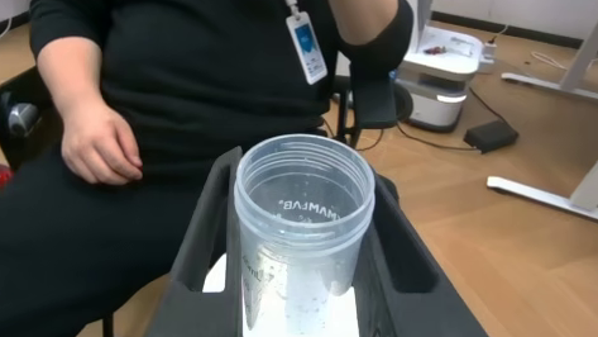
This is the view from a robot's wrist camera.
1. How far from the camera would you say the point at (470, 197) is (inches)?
Estimated at 60.4 in.
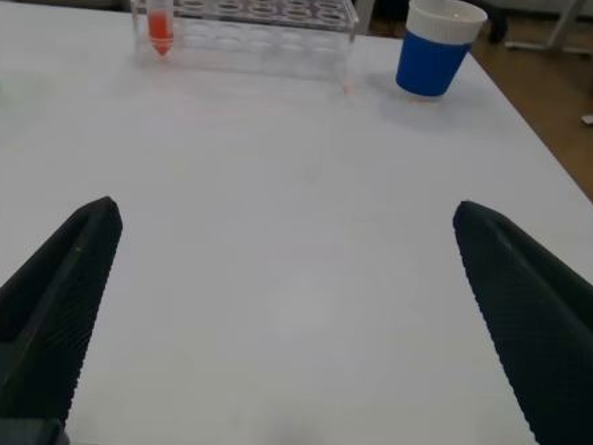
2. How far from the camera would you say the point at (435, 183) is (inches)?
Estimated at 15.5 in.
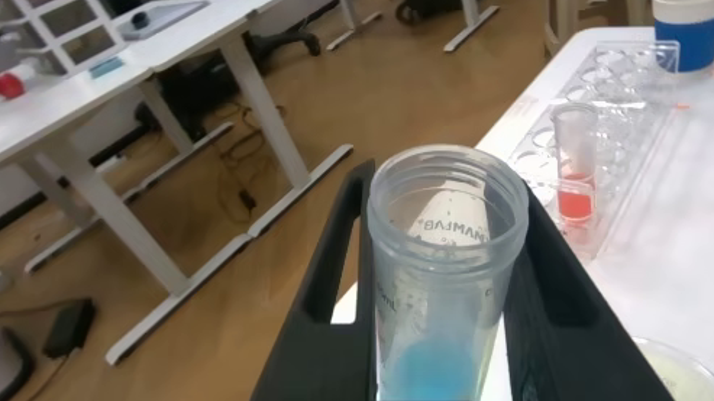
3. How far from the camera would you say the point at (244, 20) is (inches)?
Estimated at 58.1 in.
